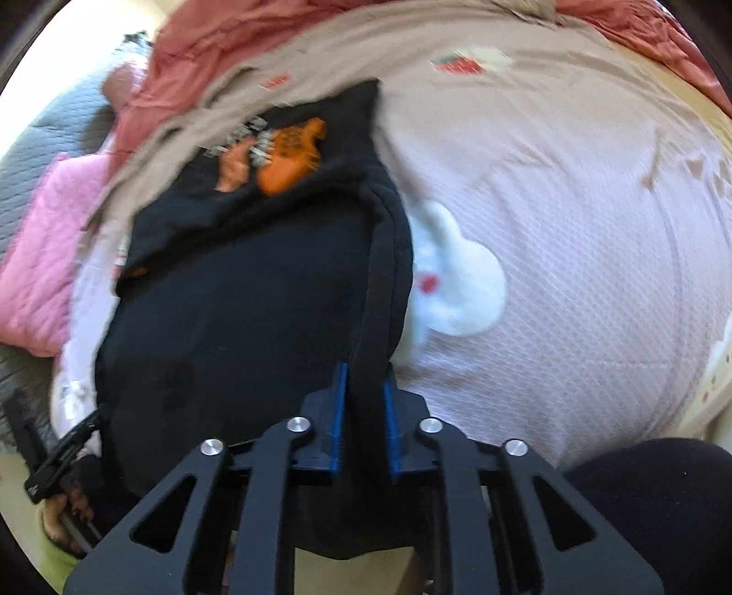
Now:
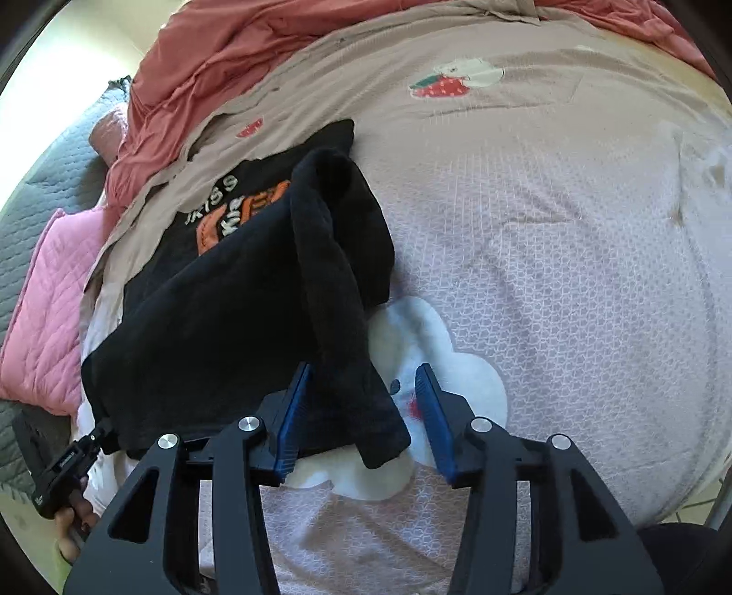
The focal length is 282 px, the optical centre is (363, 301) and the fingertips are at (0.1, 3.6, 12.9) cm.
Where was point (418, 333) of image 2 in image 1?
[431, 226]
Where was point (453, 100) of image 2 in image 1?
[468, 76]
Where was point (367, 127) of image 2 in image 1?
[391, 88]
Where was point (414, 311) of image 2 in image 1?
[428, 210]
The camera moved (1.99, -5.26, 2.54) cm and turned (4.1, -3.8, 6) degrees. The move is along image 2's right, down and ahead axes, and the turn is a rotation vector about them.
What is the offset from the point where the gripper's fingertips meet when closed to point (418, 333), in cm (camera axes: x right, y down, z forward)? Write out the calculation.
Same point in image 1: (431, 226)
Lens distortion: small
With the camera's turn undone = (431, 226) rotated by (-4.1, 3.8, -6) degrees = (443, 238)
Disparity in y = 238 − 333 = -95 px
Pixels from centre = 238 − 301 = -63 px
Depth = (focal length × move down − pixels from centre × move ahead) / disparity = (282 × (-5.26) − (-63) × 2.54) / (-95) = (-1483.32 − (-160.02)) / (-95) = -1323.3 / (-95) = 13.9 cm
Right of the camera = (x − centre x) × depth / focal length = (418 − 363) × 13.9 / 282 = 2.7 cm
Down from the camera = (y − centre y) × depth / focal length = (333 − 301) × 13.9 / 282 = 1.6 cm
From the fingertips = (right, down, depth) − fingertips = (2.7, 1.6, 13.9) − (0.1, 3.6, 12.9) = (2.6, -2.0, 1.0) cm
Between the fingers? maybe
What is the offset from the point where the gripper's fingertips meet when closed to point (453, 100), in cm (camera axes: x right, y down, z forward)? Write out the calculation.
Same point in image 1: (468, 76)
Lens distortion: too large to triangulate
Depth by eye ≈ 19.1 cm
Right of the camera ≈ 7.9 cm
Down from the camera ≈ -17.7 cm
From the fingertips = (right, down, depth) − fingertips = (7.9, -17.7, 19.1) − (0.1, 3.6, 12.9) = (7.8, -21.3, 6.2) cm
Between the fingers? no
